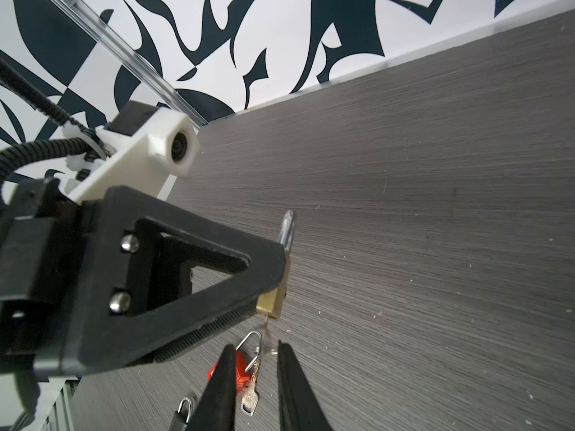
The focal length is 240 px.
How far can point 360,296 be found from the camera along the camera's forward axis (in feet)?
0.833

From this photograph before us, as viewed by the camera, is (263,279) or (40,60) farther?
(40,60)

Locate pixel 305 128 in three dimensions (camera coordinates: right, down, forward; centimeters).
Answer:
(2.7, -13.8, 41.8)

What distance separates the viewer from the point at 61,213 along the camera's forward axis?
87 millimetres

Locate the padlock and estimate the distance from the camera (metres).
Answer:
(273,302), 0.103 metres

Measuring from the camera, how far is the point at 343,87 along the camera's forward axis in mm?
408

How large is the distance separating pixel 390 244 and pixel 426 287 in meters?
0.048

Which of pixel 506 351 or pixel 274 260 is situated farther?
pixel 506 351

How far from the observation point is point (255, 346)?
29.3 cm

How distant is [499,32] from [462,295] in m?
0.280

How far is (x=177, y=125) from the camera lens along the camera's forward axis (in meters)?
0.143

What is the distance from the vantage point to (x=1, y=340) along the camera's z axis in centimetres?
6.3

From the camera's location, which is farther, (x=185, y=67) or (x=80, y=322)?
(x=185, y=67)

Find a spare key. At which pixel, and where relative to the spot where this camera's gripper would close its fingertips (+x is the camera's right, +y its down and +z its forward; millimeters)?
(250,399), offset (-30, 142, 173)

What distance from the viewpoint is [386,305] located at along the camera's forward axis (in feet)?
0.784

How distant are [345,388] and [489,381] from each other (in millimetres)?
104

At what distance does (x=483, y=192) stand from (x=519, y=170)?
0.029m

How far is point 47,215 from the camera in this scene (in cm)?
8.1

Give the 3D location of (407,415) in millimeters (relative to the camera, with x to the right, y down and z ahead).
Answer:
(92, 145, 199)
